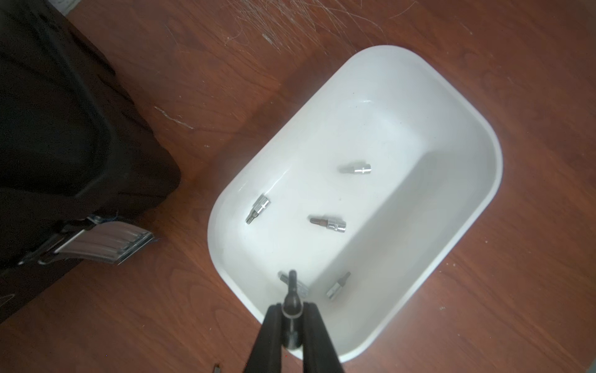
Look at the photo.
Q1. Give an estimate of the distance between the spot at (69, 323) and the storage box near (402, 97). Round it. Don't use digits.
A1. Eighteen inches

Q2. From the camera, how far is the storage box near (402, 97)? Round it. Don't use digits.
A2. Ten inches

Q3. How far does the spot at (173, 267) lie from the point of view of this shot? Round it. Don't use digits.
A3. Nine inches

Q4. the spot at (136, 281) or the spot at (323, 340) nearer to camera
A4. The spot at (323, 340)

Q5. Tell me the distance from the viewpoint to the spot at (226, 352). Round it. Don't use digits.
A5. Nine inches

